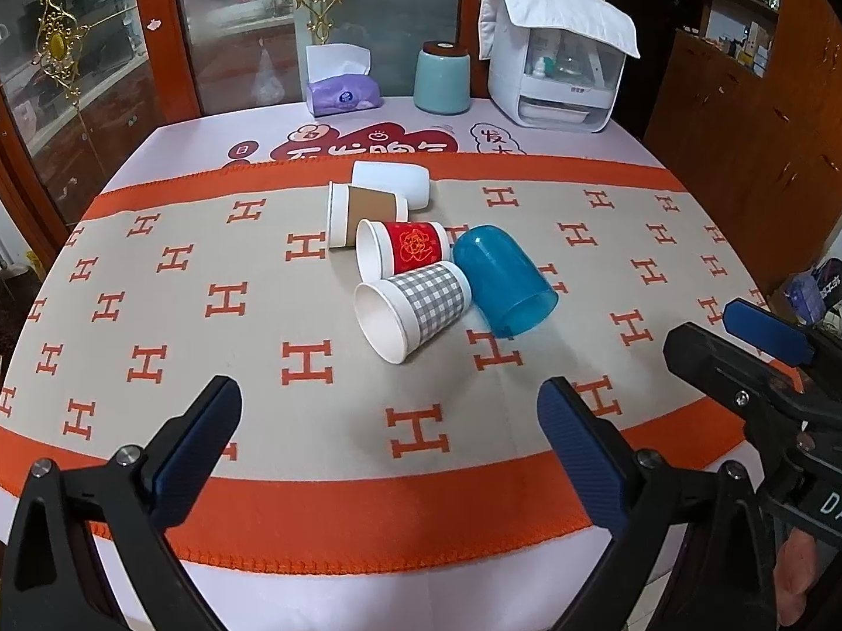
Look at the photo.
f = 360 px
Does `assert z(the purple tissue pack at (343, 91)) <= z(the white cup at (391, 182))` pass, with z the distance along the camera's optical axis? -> no
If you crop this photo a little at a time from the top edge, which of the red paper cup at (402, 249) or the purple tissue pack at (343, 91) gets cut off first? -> the purple tissue pack
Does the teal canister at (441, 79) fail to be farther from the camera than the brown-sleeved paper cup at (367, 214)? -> no
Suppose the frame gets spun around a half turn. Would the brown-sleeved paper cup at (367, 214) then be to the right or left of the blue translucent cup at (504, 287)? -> right
